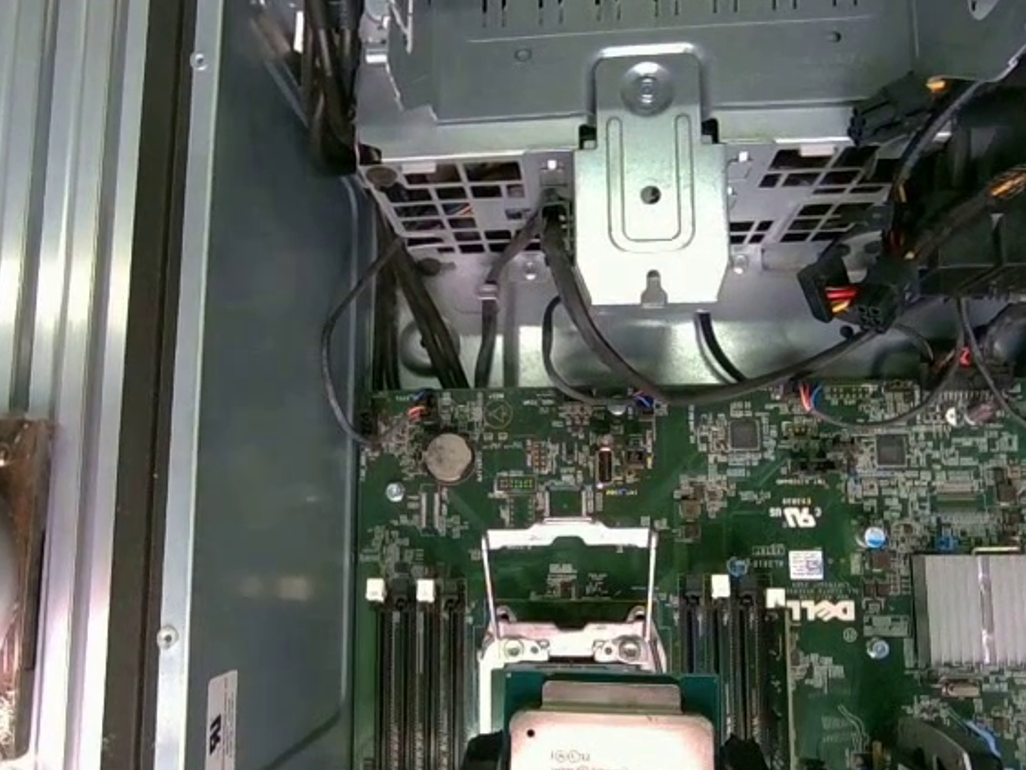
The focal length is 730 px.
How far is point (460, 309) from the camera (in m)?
0.333
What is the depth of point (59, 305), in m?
0.360
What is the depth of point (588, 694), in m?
0.149
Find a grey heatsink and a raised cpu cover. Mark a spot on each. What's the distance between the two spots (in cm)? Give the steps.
Grey heatsink: pixel (983, 610), depth ≈ 27.2 cm
Raised cpu cover: pixel (530, 537), depth ≈ 25.6 cm
Offset in the image plane ≈ 17.6 cm
Depth offset = 27.2 − 25.6 = 1.6 cm
Straight-line distance = √(offset in the image plane² + depth offset²) = √(17.6² + 1.6²) = 17.7 cm
